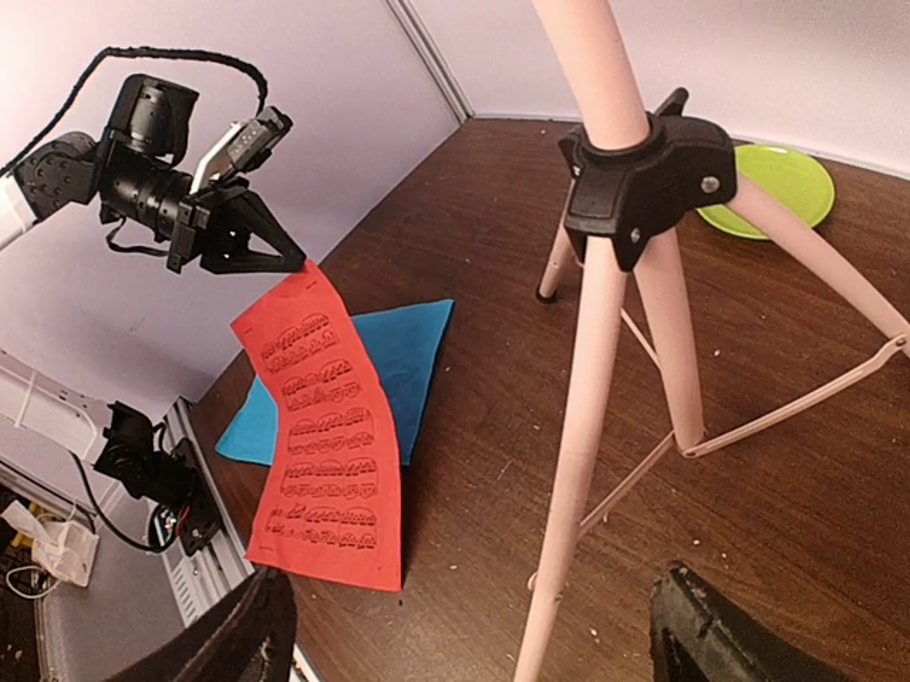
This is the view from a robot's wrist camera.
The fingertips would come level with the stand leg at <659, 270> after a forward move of 9.4 cm.
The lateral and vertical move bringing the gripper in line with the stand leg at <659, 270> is 6.8 cm right and 4.4 cm up.
